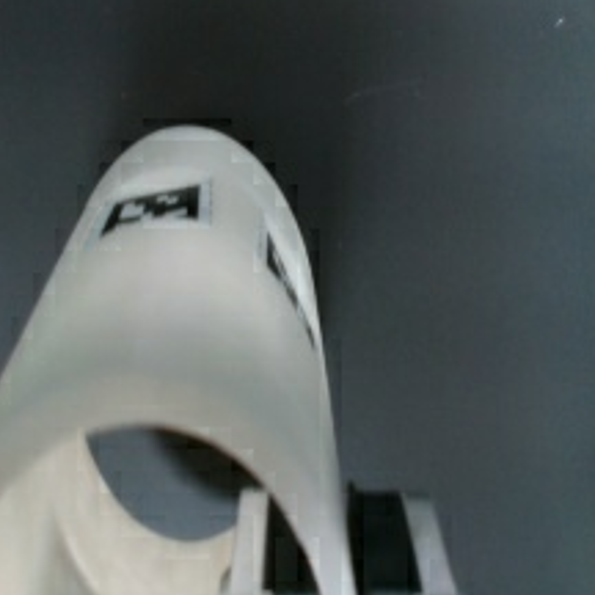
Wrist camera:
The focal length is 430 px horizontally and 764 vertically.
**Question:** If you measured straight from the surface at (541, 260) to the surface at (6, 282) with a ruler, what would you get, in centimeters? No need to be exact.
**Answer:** About 19 centimeters.

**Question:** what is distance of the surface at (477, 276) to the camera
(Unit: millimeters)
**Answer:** 155 millimeters from the camera.

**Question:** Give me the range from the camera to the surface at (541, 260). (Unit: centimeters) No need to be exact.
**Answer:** Maybe 15 centimeters.

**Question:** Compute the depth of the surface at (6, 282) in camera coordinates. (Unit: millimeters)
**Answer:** 163 millimeters.

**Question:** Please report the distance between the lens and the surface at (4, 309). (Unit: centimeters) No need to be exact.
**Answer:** Close to 16 centimeters.

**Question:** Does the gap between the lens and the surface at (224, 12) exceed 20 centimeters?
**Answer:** Nope

